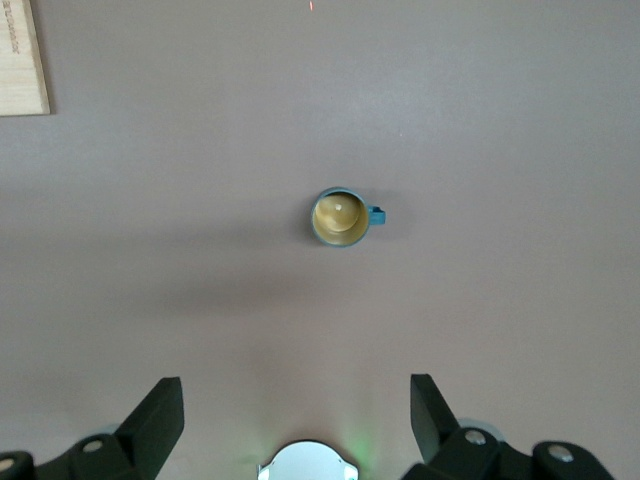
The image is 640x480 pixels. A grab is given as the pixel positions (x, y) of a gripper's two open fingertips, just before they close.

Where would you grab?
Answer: [[346, 221], [373, 238]]

